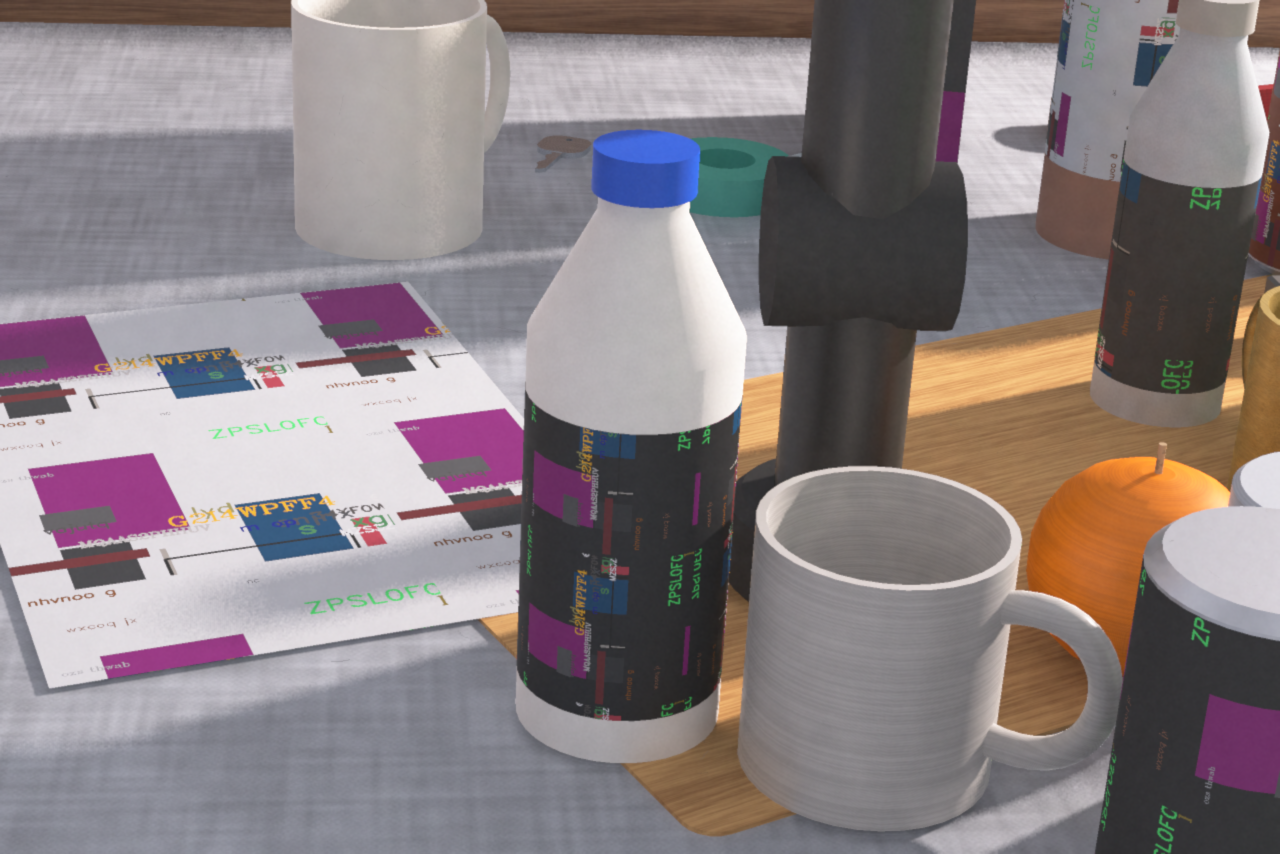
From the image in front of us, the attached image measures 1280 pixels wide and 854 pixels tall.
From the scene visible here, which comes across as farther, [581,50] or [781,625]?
[581,50]

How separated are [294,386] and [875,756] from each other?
0.359 meters

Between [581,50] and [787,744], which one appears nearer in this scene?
[787,744]

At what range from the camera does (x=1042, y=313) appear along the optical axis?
3.410 ft

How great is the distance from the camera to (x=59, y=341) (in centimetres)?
95.1

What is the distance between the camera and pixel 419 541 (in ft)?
2.649

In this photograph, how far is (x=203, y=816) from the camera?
0.654 meters

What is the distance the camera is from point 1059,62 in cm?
110.0

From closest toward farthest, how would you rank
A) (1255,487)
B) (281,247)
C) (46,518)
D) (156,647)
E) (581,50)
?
(1255,487)
(156,647)
(46,518)
(281,247)
(581,50)

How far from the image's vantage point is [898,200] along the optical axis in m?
0.714

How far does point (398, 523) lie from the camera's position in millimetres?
819

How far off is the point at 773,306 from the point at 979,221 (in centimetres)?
45.0

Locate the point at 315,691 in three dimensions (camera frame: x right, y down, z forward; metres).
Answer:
(-0.103, 0.084, 0.718)

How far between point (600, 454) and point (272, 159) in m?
0.585

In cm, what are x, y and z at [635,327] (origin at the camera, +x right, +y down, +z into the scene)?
(-0.1, -2.8, 63.2)

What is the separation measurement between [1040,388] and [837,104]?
28.9cm

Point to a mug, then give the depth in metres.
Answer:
(895,659), 0.637 metres

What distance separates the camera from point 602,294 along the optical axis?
0.635 m
